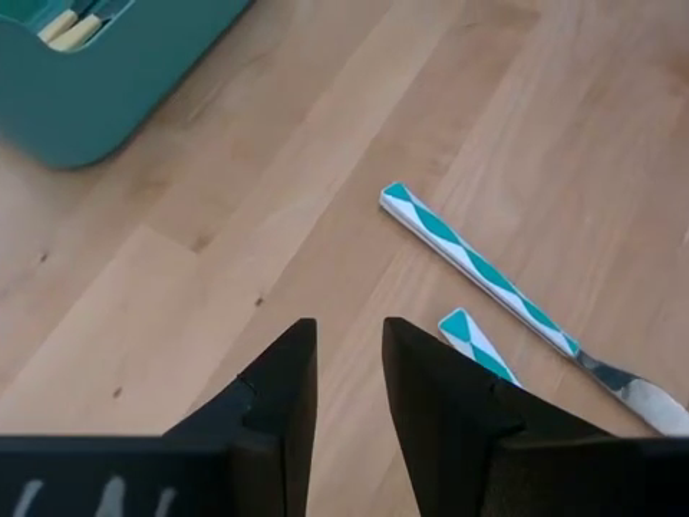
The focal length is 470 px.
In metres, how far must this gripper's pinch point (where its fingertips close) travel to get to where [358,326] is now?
0.123

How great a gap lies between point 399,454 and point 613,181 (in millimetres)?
181

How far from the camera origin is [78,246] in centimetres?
26.4

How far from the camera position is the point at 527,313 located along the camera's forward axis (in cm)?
22.3

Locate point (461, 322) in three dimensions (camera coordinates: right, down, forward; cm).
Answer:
(5.4, 3.0, 22.1)

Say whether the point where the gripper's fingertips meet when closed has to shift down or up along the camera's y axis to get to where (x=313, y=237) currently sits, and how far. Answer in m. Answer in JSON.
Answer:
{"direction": "up", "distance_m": 0.032}

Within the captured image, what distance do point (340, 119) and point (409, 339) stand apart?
224 mm

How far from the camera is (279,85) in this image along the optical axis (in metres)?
0.308

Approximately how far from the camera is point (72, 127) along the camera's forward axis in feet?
0.827

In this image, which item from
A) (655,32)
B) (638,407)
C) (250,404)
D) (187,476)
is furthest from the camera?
(655,32)

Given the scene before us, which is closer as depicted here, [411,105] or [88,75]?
[88,75]

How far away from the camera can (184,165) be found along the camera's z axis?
28.5 centimetres

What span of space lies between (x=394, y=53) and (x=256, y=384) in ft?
0.952

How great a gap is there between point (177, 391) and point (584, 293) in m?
0.204

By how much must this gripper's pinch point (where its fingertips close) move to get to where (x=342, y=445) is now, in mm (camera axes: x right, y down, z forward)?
(-2, 64, 98)

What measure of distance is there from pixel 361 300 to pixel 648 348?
0.131 metres

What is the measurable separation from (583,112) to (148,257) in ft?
0.864

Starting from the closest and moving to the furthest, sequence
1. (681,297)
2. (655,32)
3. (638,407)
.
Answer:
(638,407)
(681,297)
(655,32)

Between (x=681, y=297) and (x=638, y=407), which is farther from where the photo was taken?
(x=681, y=297)

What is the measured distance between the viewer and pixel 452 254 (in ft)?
0.778

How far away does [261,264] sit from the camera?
25.1 centimetres

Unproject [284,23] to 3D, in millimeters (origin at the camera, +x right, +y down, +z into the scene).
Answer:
(-43, -170, 334)

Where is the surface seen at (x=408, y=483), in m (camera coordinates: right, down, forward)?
(0.027, 0.096, 0.200)

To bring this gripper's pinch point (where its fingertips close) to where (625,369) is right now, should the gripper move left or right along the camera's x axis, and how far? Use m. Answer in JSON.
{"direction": "right", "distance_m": 0.124}

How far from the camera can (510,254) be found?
0.244 m

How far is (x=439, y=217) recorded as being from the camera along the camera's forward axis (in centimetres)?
25.6

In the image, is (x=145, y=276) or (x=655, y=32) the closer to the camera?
(x=145, y=276)
